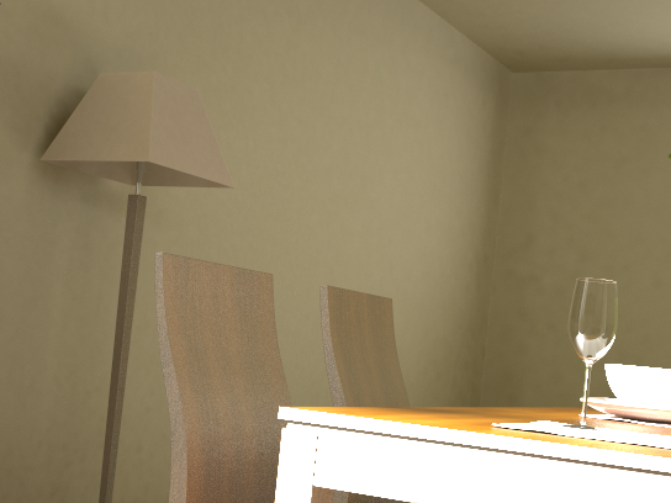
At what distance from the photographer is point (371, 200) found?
20.5 ft

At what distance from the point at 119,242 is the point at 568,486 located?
132 inches

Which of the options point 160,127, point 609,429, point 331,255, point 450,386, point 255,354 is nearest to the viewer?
point 609,429

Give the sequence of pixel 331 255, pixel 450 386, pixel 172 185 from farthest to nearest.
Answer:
1. pixel 450 386
2. pixel 331 255
3. pixel 172 185

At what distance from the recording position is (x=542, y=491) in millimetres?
1331

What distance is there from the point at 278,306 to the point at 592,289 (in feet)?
12.8

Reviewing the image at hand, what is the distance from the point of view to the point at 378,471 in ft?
4.75

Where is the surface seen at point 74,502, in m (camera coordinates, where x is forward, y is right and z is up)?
(4.29, -1.02, -0.98)

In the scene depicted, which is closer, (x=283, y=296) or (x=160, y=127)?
(x=160, y=127)

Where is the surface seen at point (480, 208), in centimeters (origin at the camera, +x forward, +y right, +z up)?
(762, 101, 30)

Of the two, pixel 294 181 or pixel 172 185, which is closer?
pixel 172 185

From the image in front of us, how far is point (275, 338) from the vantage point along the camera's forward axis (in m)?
2.23

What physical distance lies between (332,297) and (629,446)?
116 cm

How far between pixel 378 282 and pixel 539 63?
2320 millimetres

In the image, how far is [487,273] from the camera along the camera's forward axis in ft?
25.6

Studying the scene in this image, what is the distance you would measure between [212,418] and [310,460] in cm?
49

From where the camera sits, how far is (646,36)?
682 centimetres

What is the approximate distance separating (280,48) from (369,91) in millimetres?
905

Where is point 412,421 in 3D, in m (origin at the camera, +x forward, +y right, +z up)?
(1.50, 0.11, -0.23)

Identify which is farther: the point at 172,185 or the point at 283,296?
the point at 283,296

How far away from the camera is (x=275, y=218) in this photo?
542cm

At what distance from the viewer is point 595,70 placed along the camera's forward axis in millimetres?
7694

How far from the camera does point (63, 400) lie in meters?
4.22
